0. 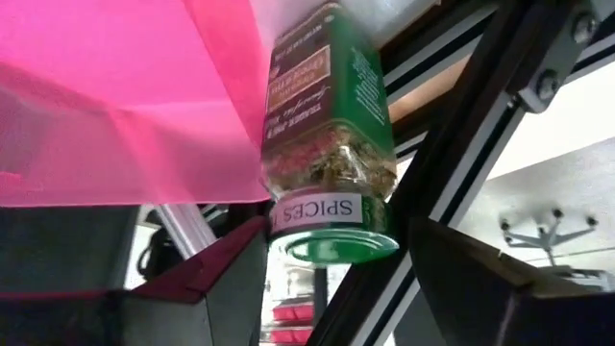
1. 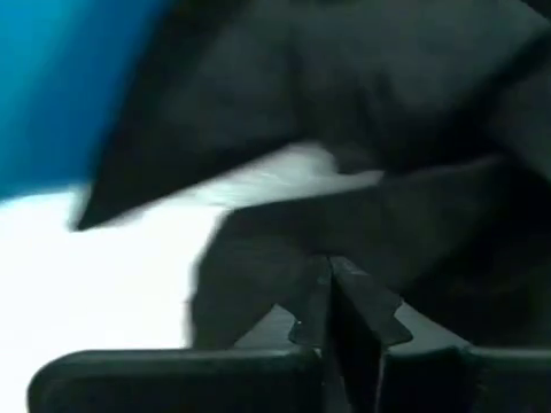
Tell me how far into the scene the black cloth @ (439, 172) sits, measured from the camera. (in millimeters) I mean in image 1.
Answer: 136 mm.
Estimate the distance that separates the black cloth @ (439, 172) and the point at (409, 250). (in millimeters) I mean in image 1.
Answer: 32 mm.
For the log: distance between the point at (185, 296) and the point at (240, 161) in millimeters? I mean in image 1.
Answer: 71 mm.
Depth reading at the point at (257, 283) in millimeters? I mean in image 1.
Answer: 166 mm.
